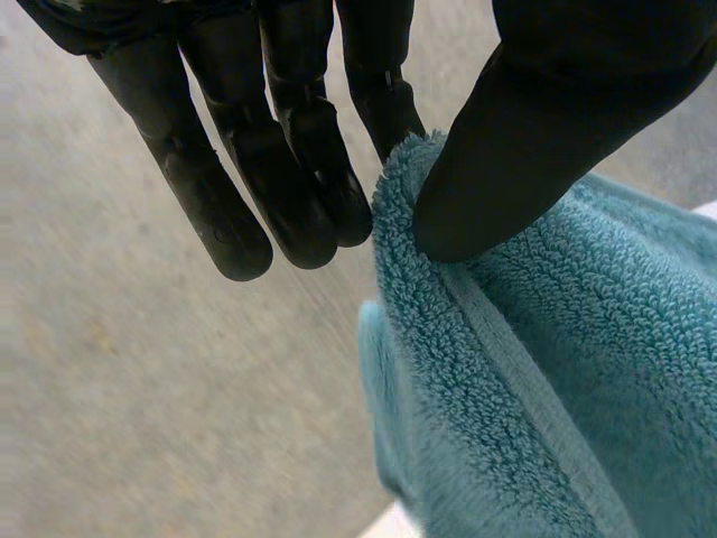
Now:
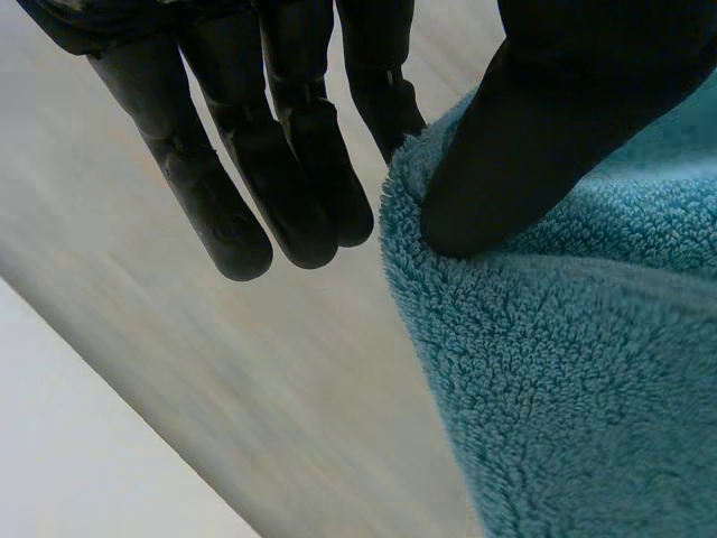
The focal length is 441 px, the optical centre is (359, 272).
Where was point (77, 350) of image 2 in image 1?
out of view
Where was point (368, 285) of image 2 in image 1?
[145, 422]
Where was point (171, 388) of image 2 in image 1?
out of view
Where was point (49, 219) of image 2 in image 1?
out of view
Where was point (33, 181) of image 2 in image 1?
out of view
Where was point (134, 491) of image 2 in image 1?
out of view
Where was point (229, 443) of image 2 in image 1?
out of view
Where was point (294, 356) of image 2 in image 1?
[40, 497]
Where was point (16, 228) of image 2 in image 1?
out of view
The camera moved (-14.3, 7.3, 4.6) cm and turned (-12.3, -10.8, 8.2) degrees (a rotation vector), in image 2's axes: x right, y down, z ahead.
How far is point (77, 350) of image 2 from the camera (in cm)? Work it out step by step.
In image 1: out of view, so can't triangulate
Depth by eye ≈ 53.0 cm
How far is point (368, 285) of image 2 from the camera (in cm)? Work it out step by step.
In image 1: (145, 422)
Lens distortion: small
Without the rotation = (145, 422) rotated by (12.3, 10.8, -8.2) degrees = (262, 336)
Shift in x = 262 - 368 = -106 px
Pixels from centre = 262 - 359 = -97 px
Depth = (focal length · move right - pixels from centre · move ahead) / shift = (441 · (-14.3) - (-97) · 4.6) / (-106) = (-6306.3 - (-446.2)) / (-106) = -5860.1 / (-106) = 55.3 cm
